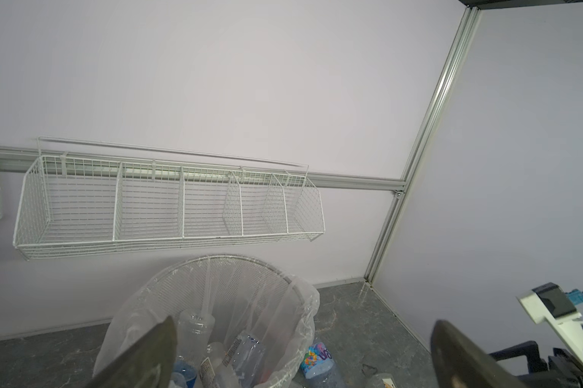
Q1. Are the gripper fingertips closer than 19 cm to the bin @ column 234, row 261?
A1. No

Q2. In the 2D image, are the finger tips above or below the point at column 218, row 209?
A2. Below

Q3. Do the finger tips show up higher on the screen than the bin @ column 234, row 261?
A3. No

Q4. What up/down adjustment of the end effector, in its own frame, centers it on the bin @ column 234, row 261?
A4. 26.0 cm down

